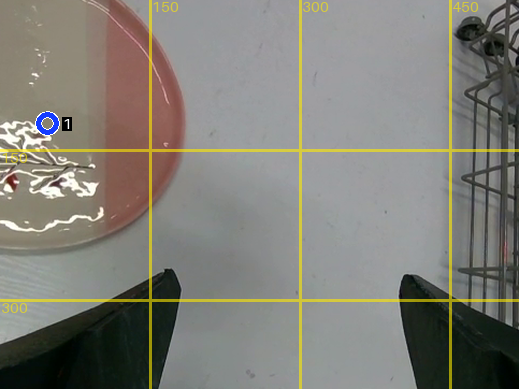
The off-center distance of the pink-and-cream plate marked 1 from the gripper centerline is 18.0 centimeters to the left.
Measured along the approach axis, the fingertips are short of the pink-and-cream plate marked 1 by 16.5 centimeters.
